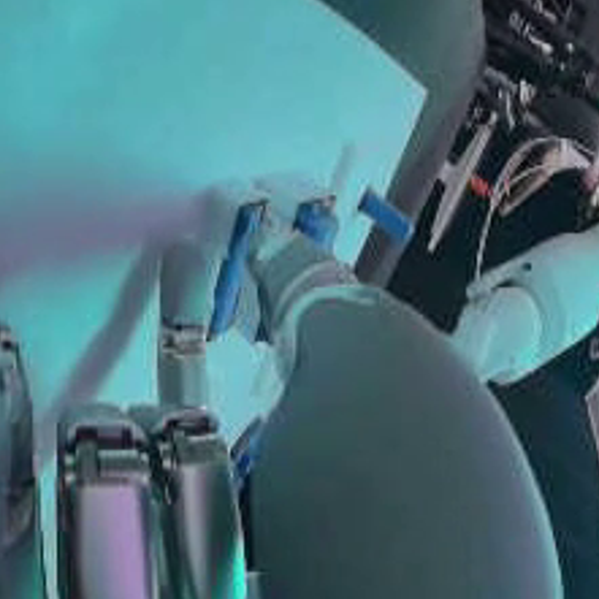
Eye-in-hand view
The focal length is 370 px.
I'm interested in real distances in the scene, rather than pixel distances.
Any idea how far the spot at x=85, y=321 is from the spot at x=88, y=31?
70 mm

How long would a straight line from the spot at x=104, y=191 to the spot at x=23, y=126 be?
30 mm

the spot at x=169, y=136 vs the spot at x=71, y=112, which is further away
the spot at x=169, y=136

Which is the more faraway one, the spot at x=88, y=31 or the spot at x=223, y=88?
the spot at x=223, y=88

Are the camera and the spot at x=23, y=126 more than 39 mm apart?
yes

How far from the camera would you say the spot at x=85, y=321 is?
104 mm

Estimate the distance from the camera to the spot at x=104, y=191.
91 mm

